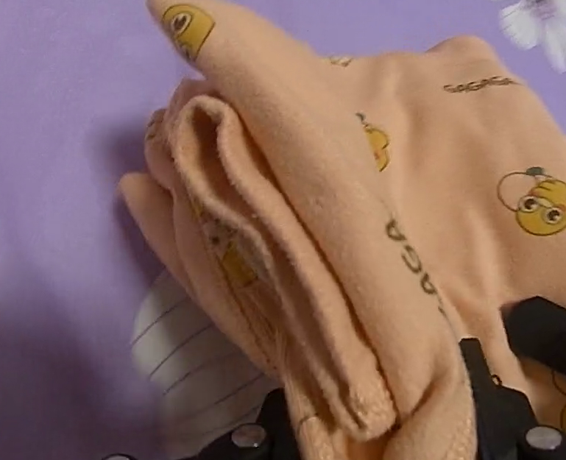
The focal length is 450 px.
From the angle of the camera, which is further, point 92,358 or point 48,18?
point 48,18

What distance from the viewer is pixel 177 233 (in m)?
0.127

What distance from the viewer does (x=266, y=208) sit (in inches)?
3.23

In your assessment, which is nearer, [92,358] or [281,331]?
[281,331]

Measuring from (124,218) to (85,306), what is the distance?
0.037m

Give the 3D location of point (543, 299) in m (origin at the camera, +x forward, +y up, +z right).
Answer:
(0.115, -0.021, 0.075)

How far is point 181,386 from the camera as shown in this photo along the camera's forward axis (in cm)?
15.0

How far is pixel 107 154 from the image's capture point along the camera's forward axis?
0.176 metres

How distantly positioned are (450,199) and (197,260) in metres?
0.079

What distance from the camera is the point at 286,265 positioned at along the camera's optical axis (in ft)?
0.275

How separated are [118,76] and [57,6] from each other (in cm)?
6.1

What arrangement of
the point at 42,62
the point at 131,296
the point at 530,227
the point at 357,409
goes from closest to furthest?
the point at 357,409 → the point at 530,227 → the point at 131,296 → the point at 42,62

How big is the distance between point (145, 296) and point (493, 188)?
0.127 meters

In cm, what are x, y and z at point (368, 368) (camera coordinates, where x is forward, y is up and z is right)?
(7.4, -2.4, 1.4)

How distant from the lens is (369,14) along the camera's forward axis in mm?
301

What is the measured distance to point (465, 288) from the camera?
123 millimetres

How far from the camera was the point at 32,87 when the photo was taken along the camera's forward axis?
6.72 inches
